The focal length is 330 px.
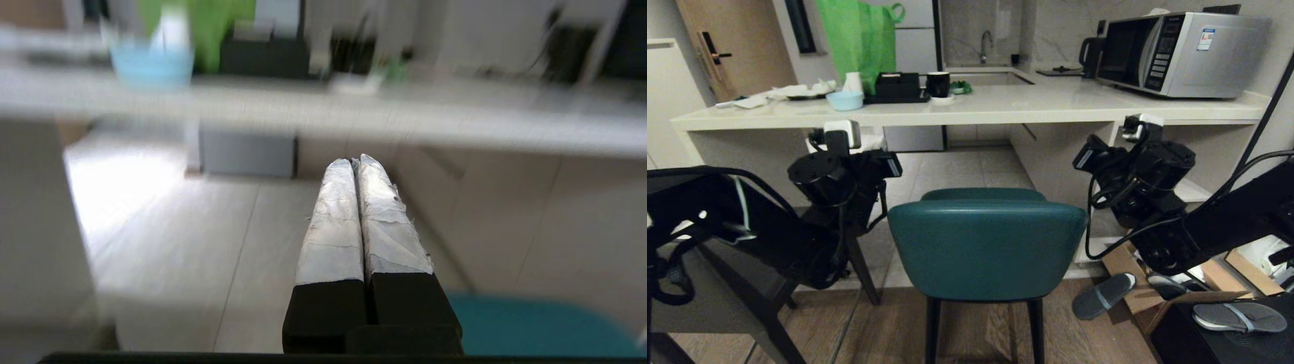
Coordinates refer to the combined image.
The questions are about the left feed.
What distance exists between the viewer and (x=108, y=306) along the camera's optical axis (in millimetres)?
1174

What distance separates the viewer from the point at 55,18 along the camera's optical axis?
239.1cm

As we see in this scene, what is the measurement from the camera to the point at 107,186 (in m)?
1.981

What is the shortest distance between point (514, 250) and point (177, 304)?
1.198m

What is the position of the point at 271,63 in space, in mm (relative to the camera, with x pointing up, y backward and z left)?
(218, -579, 92)

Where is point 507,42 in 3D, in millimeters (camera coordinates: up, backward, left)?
(897, -2023, -1156)

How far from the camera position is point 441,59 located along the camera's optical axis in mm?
2056

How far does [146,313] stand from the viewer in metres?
1.159

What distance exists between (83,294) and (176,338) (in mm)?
416

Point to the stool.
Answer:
(535, 328)

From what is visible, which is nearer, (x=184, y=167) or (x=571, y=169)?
(x=571, y=169)

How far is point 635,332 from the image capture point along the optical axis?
66.0cm

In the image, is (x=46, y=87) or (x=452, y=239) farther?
(x=452, y=239)

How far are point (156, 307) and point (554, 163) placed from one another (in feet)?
4.558

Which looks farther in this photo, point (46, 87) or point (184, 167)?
point (184, 167)

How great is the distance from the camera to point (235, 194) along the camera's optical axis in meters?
2.041

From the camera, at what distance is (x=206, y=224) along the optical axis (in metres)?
1.721

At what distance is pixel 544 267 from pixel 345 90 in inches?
30.28
